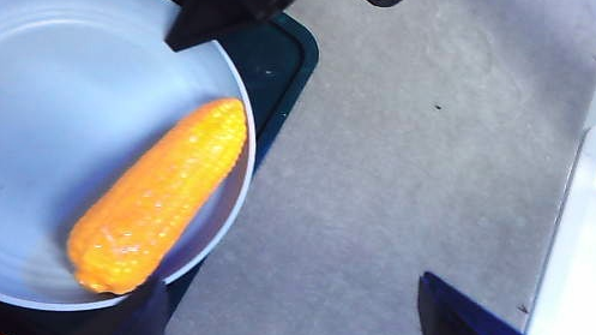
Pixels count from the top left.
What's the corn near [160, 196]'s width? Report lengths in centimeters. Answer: 4.5 cm.
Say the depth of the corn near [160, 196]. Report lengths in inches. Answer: 11.8 in.
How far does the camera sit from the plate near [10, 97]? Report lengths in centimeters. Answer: 32.5 cm.
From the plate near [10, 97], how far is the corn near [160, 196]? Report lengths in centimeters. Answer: 11.4 cm.
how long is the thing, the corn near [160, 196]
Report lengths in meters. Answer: 0.131 m.
